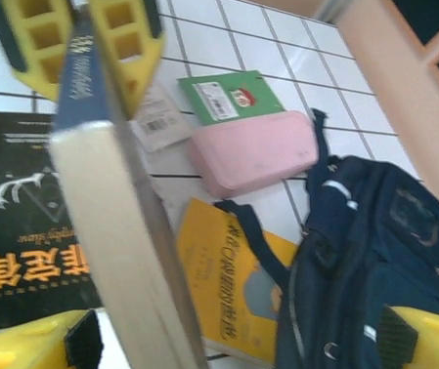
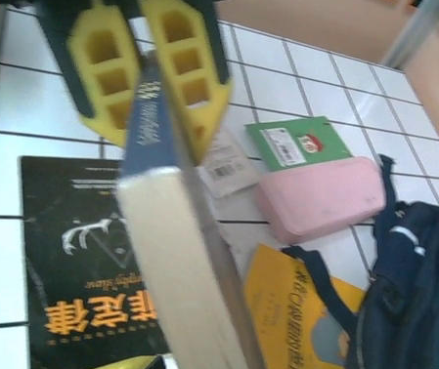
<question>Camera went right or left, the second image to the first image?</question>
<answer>right</answer>
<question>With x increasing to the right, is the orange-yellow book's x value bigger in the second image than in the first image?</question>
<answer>yes</answer>
